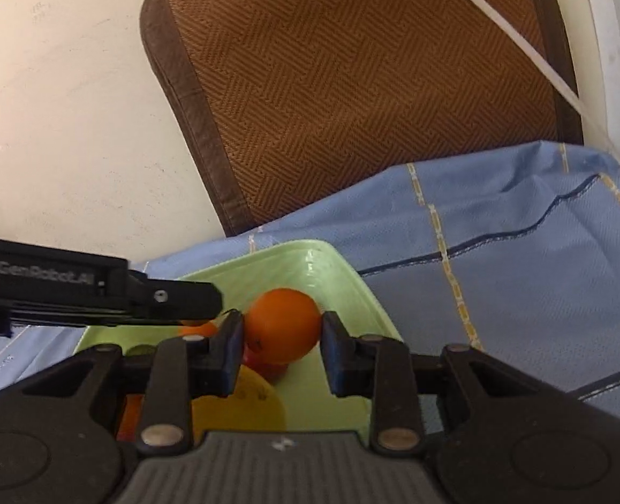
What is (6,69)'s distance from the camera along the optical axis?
0.34 meters

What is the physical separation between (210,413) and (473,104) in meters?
0.32

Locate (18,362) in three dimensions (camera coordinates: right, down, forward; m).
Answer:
(-0.291, 0.118, 0.315)

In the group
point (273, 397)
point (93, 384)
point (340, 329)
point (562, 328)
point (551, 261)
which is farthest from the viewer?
point (551, 261)

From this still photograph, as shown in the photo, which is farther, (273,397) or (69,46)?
(69,46)

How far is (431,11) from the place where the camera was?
0.28 meters

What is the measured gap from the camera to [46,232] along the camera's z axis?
1.485 ft

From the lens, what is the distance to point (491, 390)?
79 millimetres

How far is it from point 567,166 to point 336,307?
24.7 centimetres

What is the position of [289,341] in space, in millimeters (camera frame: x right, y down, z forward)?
(-7, 31, 136)

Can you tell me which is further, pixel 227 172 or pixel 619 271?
pixel 227 172

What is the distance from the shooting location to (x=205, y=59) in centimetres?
31.3

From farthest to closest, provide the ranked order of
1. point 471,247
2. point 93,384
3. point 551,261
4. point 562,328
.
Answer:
point 471,247 → point 551,261 → point 562,328 → point 93,384

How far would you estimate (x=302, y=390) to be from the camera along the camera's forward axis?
0.729 ft

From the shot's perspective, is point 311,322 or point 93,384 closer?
point 93,384

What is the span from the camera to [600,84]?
30.1 cm

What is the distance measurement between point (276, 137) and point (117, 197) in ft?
0.68

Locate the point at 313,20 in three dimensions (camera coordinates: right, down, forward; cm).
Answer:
(0.6, -19.2, 29.4)

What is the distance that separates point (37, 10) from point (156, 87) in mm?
190

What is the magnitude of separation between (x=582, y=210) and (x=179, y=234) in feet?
1.31

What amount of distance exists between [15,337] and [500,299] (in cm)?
49.1

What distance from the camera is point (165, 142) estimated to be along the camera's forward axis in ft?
1.25

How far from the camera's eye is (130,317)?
0.13 meters
